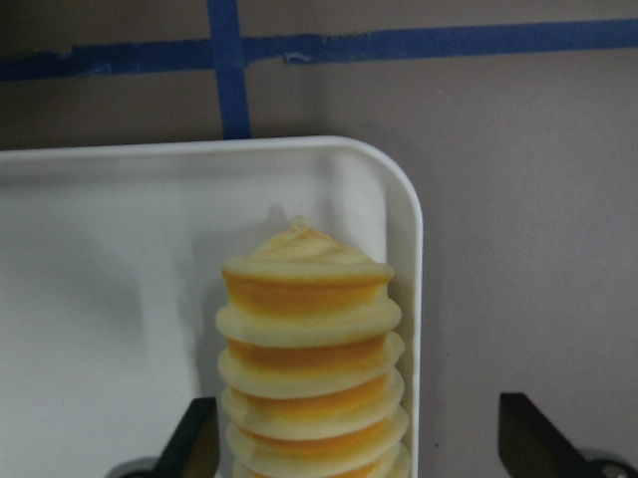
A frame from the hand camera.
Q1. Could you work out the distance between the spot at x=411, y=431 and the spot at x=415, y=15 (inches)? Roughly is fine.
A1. Close to 6 inches.

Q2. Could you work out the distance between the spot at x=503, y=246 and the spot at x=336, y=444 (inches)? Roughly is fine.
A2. Close to 4 inches.

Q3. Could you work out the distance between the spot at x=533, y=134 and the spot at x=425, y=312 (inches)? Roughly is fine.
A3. Close to 3 inches.

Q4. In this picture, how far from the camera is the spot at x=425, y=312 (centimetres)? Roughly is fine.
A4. About 19 centimetres from the camera.

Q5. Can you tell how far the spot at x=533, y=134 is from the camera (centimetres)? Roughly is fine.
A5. That's 18 centimetres.

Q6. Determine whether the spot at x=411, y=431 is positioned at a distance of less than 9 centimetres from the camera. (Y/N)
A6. N

